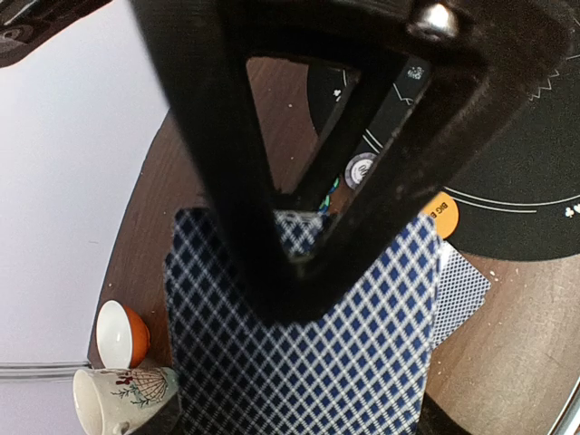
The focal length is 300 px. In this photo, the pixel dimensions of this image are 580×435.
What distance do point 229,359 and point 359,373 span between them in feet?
0.10

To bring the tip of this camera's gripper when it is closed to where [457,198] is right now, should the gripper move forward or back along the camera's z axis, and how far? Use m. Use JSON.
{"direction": "forward", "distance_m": 0.166}

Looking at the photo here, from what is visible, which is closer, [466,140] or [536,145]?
[466,140]

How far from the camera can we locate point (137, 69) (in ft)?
1.49

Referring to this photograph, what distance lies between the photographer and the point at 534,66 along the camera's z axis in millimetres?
33

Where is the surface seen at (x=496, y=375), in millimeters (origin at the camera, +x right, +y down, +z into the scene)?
(176, 133, 210)

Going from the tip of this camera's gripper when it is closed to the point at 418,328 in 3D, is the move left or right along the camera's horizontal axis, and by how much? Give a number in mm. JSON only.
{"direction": "right", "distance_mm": 25}

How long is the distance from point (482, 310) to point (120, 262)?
22.17 inches

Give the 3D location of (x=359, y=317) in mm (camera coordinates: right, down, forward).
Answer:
(13, 19, 61)

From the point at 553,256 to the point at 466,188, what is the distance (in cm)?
10.6

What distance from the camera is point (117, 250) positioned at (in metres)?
0.52

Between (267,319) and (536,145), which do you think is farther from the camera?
(536,145)

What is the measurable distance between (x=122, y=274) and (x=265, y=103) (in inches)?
15.28

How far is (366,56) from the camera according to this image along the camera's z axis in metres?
0.08

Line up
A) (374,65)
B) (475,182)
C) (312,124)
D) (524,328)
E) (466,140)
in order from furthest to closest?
(312,124) > (475,182) > (524,328) > (374,65) > (466,140)

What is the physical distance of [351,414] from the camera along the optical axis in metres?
0.06

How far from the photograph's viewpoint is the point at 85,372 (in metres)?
0.27

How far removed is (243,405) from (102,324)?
48.2cm

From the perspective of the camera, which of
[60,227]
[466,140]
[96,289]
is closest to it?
[466,140]

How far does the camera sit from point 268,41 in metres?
0.07

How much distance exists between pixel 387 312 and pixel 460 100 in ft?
0.14

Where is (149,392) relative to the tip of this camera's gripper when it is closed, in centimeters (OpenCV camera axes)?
(-18.9, 15.7, 21.9)

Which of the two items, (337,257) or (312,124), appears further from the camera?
(312,124)

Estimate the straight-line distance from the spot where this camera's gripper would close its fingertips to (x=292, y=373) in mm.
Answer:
38

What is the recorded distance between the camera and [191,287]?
0.06 metres

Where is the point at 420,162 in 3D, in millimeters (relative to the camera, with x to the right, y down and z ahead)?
(20, -10, 47)

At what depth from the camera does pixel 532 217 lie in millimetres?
221
